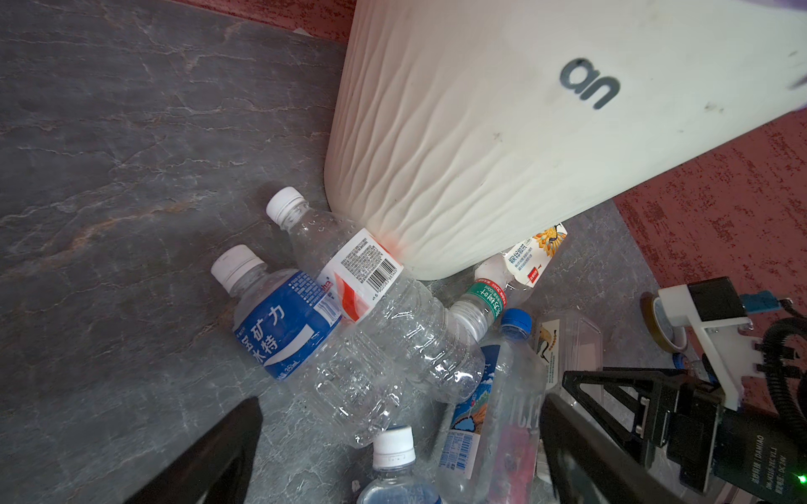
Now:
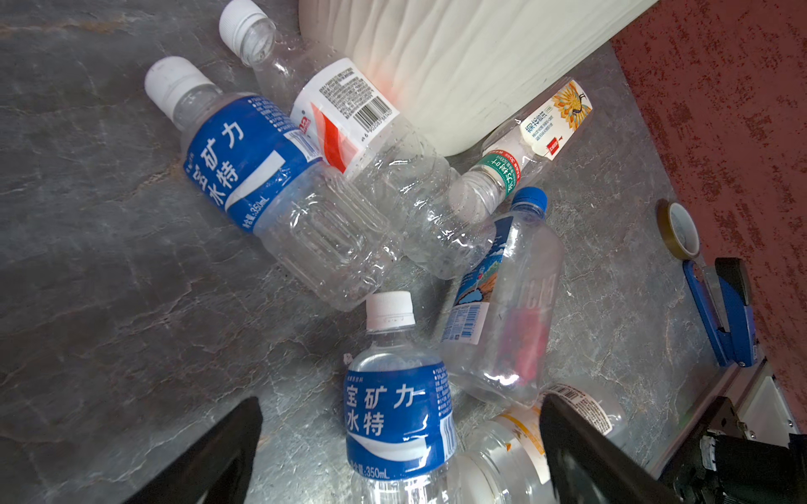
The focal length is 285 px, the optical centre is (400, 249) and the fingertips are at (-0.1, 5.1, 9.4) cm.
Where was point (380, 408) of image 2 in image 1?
out of view
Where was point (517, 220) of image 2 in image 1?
[503, 349]
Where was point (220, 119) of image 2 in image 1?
[268, 303]
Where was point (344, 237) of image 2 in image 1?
[357, 389]
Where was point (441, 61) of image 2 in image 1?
[437, 237]
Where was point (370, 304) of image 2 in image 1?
[376, 443]
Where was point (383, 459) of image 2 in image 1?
out of view
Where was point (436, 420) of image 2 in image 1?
out of view
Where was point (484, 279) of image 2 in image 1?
[476, 408]
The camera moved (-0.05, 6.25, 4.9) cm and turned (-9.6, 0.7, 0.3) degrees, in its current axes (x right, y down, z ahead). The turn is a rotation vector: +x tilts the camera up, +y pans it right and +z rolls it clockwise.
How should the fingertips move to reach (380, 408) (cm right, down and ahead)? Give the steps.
In image 1: out of view, so can't triangulate
Estimated depth ~ 14.5 cm
Right of the camera ~ -1.0 cm
Down from the camera ~ 7.6 cm
From the fingertips = (right, down, depth) - fingertips = (-1.0, 7.6, 14.5) - (-0.1, 5.1, 9.4) = (-0.9, 2.5, 5.1) cm
Is that point where the fingertips would close? no
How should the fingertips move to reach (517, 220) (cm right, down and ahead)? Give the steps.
In image 1: (503, 349)
Lens distortion: small, but non-square pixels can throw off triangulation
Estimated depth ~ 22.8 cm
Right of the camera = (x - centre x) * depth / focal length = (517 - 400) * 22.8 / 285 = 9.4 cm
Down from the camera = (y - centre y) * depth / focal length = (220 - 249) * 22.8 / 285 = -2.3 cm
From the fingertips = (right, down, depth) - fingertips = (9.4, -2.3, 22.8) - (-0.1, 5.1, 9.4) = (9.5, -7.4, 13.4) cm
Is that point where the fingertips would close? no
